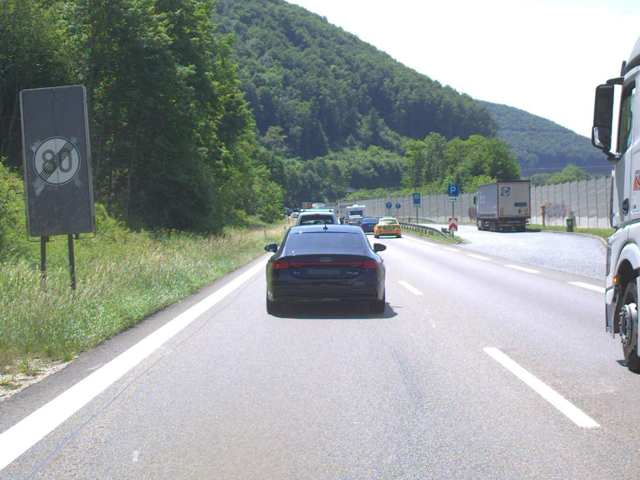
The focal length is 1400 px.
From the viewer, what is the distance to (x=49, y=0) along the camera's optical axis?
2662 inches

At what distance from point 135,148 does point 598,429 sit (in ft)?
189

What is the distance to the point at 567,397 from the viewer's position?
1207 centimetres

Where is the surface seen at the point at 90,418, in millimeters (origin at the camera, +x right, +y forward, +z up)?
(-1726, 10528, -1330)

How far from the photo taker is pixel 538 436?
9.87m

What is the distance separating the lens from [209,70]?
71147mm

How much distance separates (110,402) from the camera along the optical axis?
37.5ft

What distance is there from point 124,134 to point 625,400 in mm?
57347

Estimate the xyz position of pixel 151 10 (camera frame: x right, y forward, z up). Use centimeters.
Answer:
(-778, 6452, 1054)

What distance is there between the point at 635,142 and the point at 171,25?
53.3 meters

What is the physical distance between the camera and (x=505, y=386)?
12771 mm

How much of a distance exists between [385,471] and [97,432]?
7.88 feet

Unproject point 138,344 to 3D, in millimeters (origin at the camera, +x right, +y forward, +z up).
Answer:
(-2147, 16556, -1229)

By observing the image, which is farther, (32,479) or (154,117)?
(154,117)

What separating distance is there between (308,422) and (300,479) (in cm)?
225

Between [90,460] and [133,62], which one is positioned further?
[133,62]

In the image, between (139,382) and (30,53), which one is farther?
(30,53)

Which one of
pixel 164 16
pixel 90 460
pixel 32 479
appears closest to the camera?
pixel 32 479

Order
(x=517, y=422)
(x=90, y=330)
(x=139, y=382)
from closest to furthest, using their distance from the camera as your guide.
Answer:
(x=517, y=422) < (x=139, y=382) < (x=90, y=330)

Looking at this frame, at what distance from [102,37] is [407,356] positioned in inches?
2132

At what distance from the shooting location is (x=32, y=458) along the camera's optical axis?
8.72 m

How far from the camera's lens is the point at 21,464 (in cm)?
862

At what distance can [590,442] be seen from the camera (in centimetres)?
963
